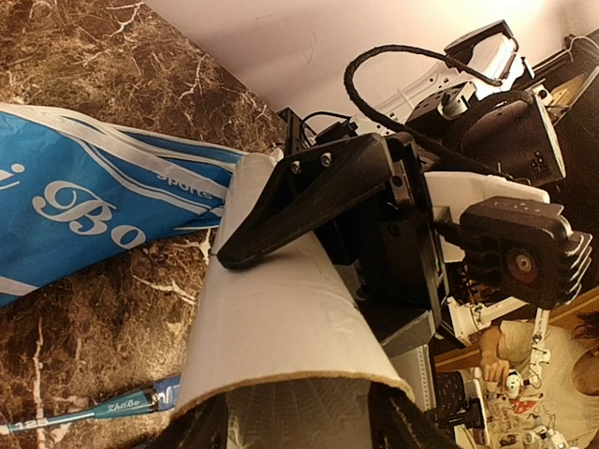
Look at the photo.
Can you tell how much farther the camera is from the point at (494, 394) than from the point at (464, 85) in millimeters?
~506 millimetres.
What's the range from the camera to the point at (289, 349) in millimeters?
~70 millimetres.
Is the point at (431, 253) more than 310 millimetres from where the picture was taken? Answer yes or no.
No.
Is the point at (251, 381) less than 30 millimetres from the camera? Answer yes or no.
No.
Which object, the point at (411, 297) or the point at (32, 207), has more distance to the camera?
The point at (32, 207).
